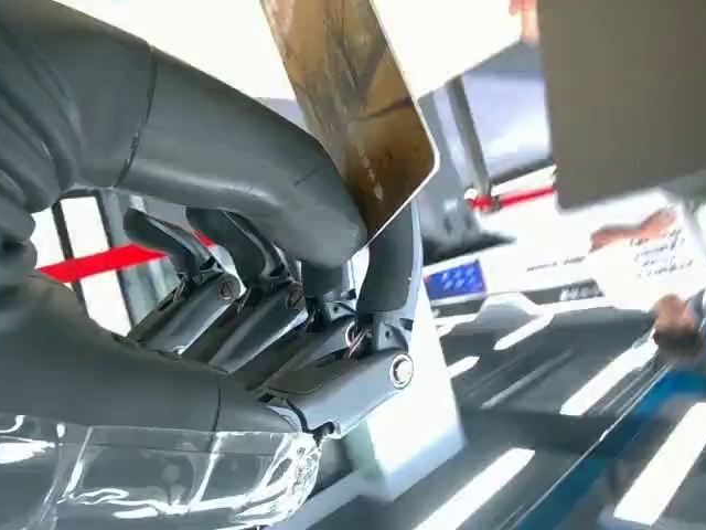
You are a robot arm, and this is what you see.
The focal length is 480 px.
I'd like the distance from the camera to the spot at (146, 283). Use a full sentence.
The distance from the camera to the spot at (146, 283) is 10.9 feet.

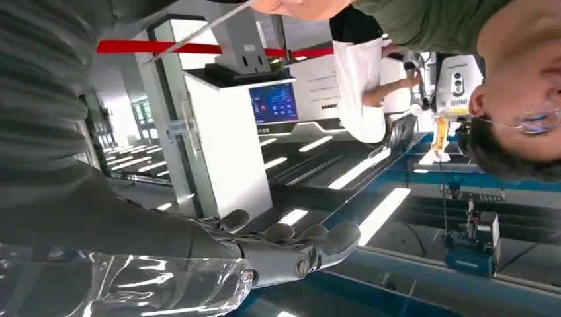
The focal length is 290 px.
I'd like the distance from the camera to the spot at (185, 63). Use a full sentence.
The distance from the camera to the spot at (185, 63) is 10.7 feet.

